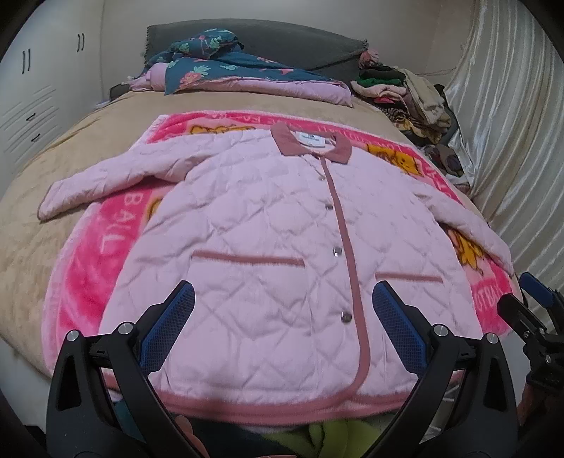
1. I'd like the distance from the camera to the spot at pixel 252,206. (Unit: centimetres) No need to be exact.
34 cm.
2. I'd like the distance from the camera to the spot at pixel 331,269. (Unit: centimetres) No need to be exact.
27 cm.
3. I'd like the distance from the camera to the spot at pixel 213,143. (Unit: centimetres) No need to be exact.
47 cm.
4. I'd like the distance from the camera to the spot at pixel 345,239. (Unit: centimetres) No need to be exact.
32 cm.
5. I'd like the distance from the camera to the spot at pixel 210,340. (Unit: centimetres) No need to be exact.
18 cm.
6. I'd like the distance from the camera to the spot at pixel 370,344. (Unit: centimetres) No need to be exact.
21 cm.
